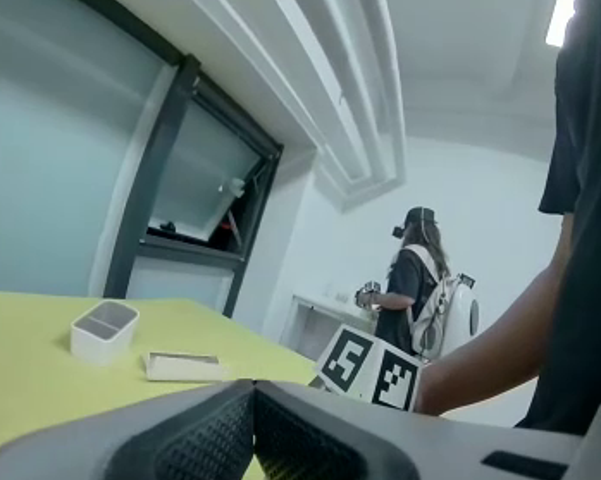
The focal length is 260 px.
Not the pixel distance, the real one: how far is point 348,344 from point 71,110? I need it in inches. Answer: 43.8 inches
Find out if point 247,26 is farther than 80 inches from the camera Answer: no
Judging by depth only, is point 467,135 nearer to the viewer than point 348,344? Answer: no
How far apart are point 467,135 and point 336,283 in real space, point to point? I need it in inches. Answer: 76.0 inches
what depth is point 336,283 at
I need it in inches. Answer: 99.4 inches
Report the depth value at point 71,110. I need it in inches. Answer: 26.1 inches
